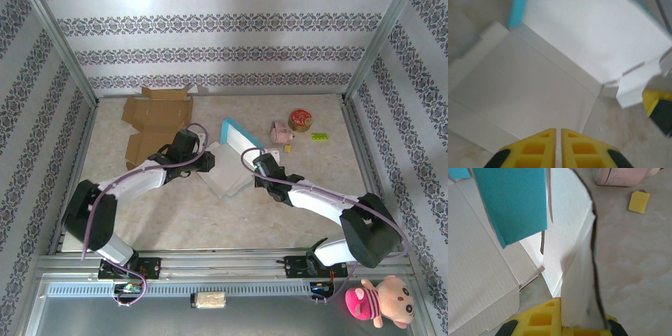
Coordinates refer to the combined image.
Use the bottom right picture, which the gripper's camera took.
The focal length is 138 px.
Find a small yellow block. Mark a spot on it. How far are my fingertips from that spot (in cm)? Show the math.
Where the fingertips would meet: pixel (561, 305), depth ≈ 9.3 cm
Small yellow block: pixel (639, 202), depth ≈ 19.5 cm
Ahead = object depth - fingertip depth = 19.5 - 9.3 = 10.2 cm
Right of the fingertips ≈ 11.3 cm
Down from the fingertips ≈ -10.9 cm
Distance = sqrt(ahead^2 + right^2 + down^2) = sqrt(10.2^2 + 11.3^2 + (-10.9)^2) = 18.7 cm
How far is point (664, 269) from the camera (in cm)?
17.3
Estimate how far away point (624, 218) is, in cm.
19.4
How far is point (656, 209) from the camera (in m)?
0.200
